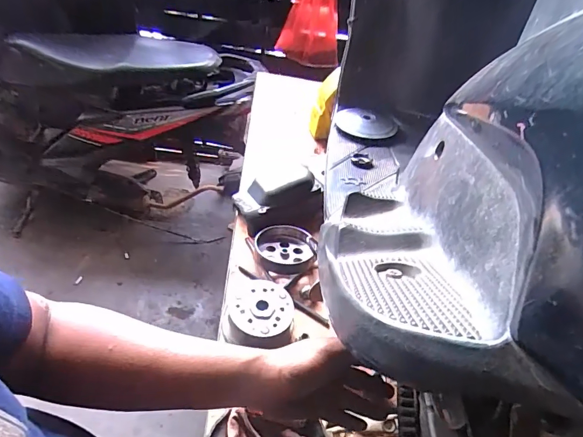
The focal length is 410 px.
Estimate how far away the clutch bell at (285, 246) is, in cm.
79.4
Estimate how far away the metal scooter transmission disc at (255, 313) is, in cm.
66.5
